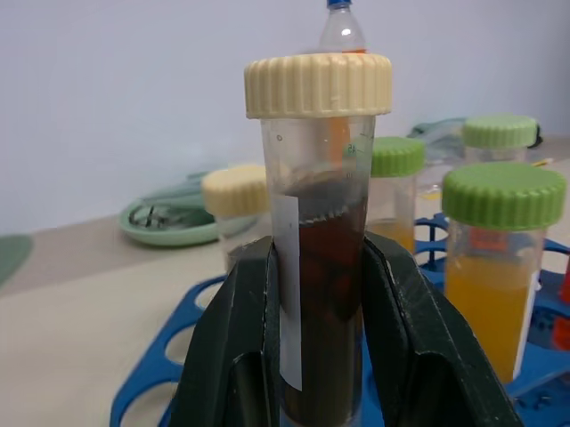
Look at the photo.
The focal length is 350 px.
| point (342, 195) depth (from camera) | 7.9 centimeters |
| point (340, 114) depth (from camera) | 7.2 centimeters |
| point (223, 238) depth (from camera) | 16.1 centimeters |
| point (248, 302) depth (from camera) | 6.7 centimeters |
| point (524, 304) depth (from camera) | 12.1 centimeters |
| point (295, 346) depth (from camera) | 9.2 centimeters |
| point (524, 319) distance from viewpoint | 12.3 centimeters |
